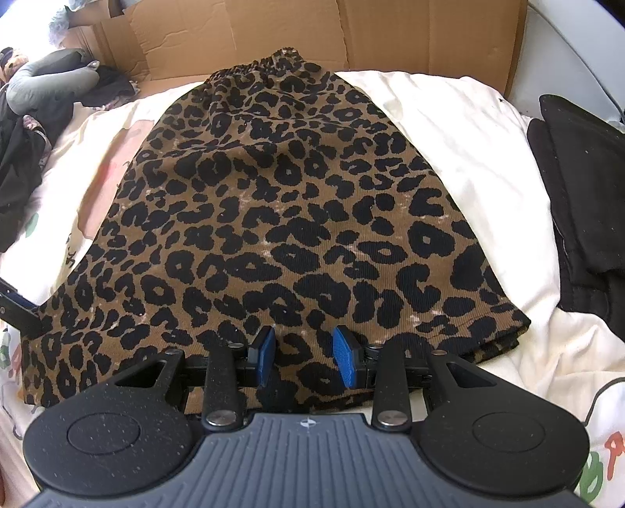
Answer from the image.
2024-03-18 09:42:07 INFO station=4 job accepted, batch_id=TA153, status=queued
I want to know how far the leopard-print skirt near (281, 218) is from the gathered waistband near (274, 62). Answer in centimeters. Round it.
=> 25 centimeters
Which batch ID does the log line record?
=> The log line records batch ID TA153.
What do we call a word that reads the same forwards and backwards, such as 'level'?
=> It is called a palindrome.
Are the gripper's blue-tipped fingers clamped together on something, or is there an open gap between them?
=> There is an open gap between the fingers, and nothing is clamped between them.
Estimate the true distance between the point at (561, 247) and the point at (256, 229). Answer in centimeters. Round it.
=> 23 centimeters
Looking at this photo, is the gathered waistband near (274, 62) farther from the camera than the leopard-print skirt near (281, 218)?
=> Yep
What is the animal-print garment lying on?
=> It is lying on a white cloth with some coloured drawings on it.
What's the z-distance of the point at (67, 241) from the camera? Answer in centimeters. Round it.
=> 22 centimeters
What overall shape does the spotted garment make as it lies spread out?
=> It makes a rough trapezoid, narrow at the far end and wide at the near end.
